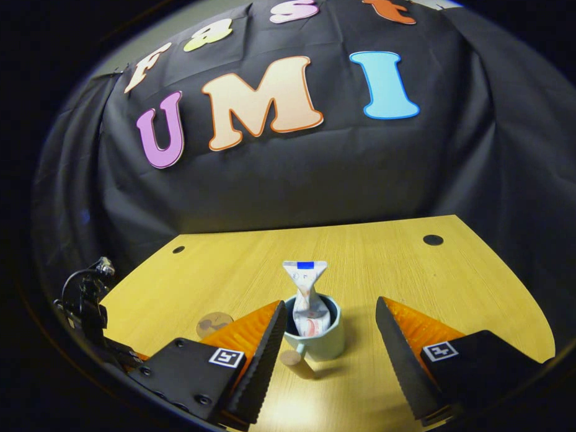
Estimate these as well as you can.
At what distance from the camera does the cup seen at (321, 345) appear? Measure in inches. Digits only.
6.7
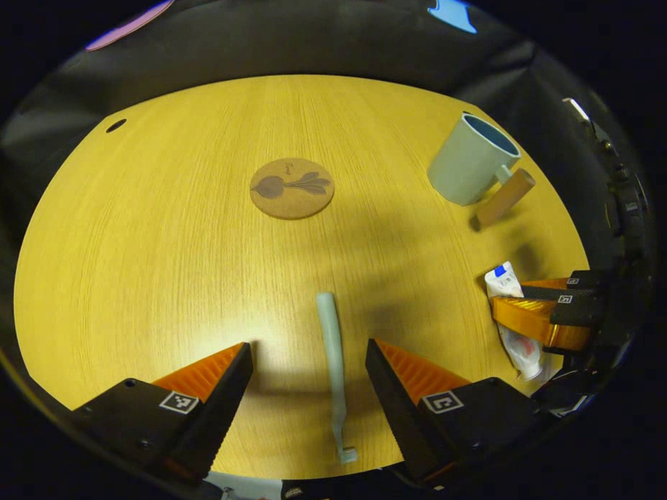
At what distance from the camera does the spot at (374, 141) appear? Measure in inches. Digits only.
10.8
